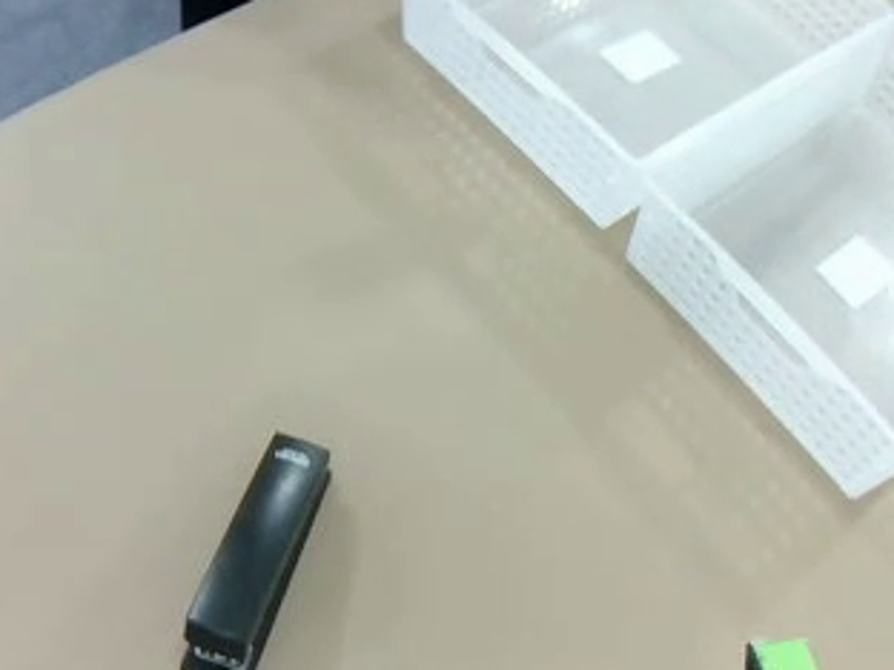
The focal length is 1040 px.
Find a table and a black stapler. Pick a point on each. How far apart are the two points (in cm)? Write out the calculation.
Table: pixel (10, 362), depth: about 53.3 cm
Black stapler: pixel (259, 565), depth: about 44.3 cm
Offset across the image: about 17.0 cm
Depth offset = 53.3 - 44.3 = 9.0 cm
Total distance = sqrt(offset across the image^2 + depth offset^2) = sqrt(17.0^2 + 9.0^2) = 19.2 cm
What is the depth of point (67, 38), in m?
1.897
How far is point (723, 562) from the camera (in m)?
0.511
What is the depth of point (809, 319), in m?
0.585
